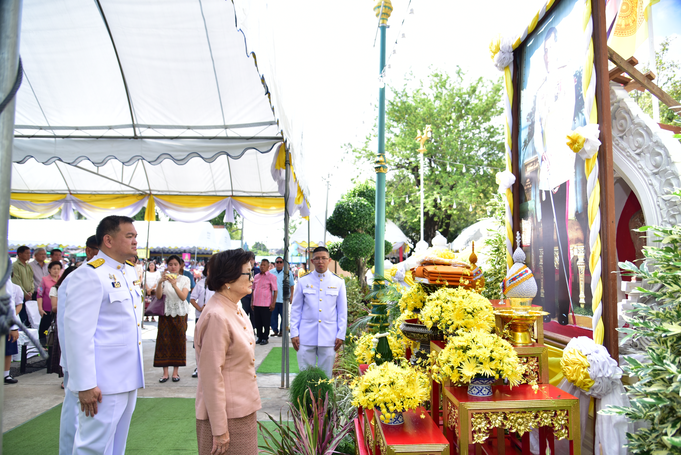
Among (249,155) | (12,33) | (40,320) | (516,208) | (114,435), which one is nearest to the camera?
(12,33)

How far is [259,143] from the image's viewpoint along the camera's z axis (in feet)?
19.4

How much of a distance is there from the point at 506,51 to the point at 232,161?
6.68m

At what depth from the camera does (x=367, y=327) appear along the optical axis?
21.1ft

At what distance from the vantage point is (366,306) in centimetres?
935

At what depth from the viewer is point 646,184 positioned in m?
2.77

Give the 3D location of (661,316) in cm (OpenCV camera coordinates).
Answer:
(149, 41, 183)

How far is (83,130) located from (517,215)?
21.6 feet

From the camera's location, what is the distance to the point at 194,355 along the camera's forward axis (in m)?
8.16

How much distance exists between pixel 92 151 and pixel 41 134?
3.85 feet

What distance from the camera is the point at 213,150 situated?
19.7ft

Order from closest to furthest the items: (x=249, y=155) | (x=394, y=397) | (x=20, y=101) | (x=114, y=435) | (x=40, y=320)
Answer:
1. (x=394, y=397)
2. (x=114, y=435)
3. (x=20, y=101)
4. (x=40, y=320)
5. (x=249, y=155)

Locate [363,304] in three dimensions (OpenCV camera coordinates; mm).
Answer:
(569, 1888, 9719)

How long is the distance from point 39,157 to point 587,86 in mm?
6923

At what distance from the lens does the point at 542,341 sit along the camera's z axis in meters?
2.71

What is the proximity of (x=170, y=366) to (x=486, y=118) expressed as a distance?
1875 cm

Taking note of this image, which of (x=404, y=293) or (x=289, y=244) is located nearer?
(x=404, y=293)

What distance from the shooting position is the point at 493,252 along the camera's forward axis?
4340mm

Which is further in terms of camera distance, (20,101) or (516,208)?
(20,101)

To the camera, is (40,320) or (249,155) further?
(249,155)

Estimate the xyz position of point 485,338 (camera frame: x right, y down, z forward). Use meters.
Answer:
(0.85, 0.65, 2.30)

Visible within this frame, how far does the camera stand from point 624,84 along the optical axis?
318 centimetres

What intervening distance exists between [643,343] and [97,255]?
12.7ft
